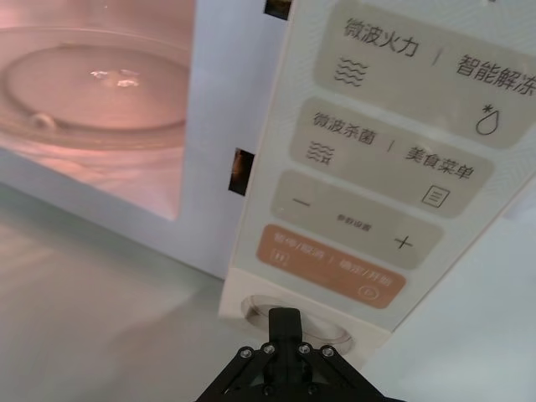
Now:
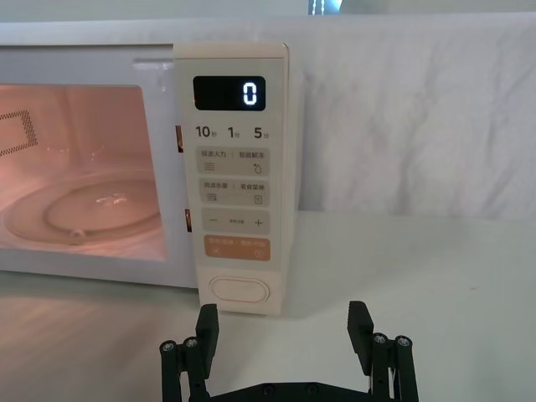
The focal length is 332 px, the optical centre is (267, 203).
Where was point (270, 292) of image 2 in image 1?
[352, 349]
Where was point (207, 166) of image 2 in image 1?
[344, 70]
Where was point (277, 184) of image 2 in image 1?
[513, 179]
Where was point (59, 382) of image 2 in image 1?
out of view
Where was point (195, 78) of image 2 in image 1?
out of view
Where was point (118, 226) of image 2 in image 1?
[113, 128]
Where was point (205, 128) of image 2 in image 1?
out of view
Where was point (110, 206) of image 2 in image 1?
[110, 89]
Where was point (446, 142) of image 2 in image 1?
out of view
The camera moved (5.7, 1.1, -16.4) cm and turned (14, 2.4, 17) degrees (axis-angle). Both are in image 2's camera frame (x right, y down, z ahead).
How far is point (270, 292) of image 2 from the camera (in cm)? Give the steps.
In image 1: (352, 349)
Lens distortion: small
With the camera's turn undone = (352, 349) rotated by (-14, -2.4, -17) degrees = (405, 420)
Parallax in x = 405 - 270 = 135 px
Pixels from centre = 405 - 267 = 138 px
Depth = (focal length · move right - pixels from centre · move ahead) / parallax = (332 · 5.7 - 138 · (-16.4)) / 135 = (1892.4 - (-2263.2)) / 135 = 4155.6 / 135 = 30.8 cm
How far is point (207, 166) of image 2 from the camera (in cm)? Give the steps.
In image 1: (344, 70)
Lens distortion: small
With the camera's turn undone = (344, 70) rotated by (-14, -2.4, -17) degrees = (297, 144)
Parallax in x = 297 - 207 = 90 px
Pixels from centre = 297 - 267 = 30 px
Depth = (focal length · move right - pixels from centre · move ahead) / parallax = (332 · 5.7 - 30 · (-16.4)) / 90 = (1892.4 - (-492)) / 90 = 2384.4 / 90 = 26.5 cm
